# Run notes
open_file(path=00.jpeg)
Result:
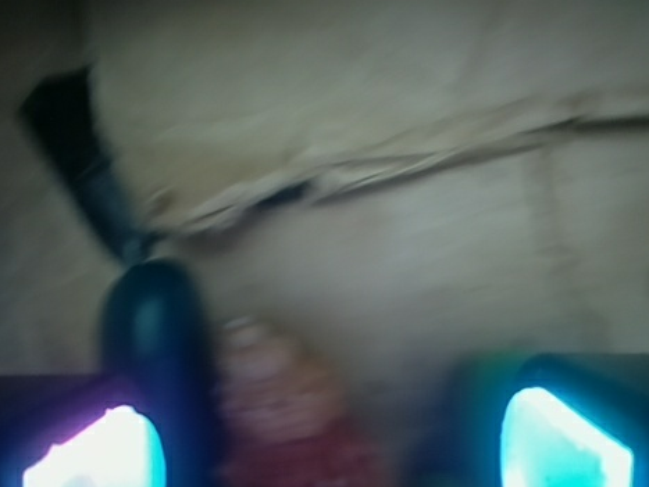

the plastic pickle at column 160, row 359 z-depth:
10 cm
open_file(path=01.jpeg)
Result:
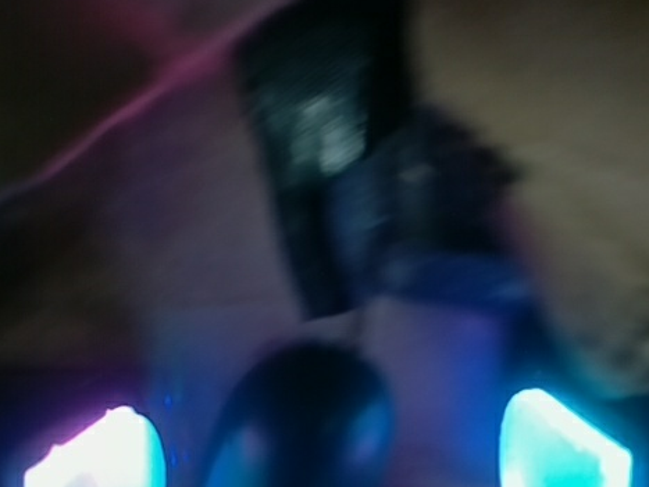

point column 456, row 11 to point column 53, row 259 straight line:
7 cm
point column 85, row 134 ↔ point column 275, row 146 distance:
3 cm
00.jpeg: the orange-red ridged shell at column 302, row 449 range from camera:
8 cm
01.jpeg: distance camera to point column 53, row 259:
7 cm
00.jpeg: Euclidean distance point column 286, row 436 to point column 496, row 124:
8 cm
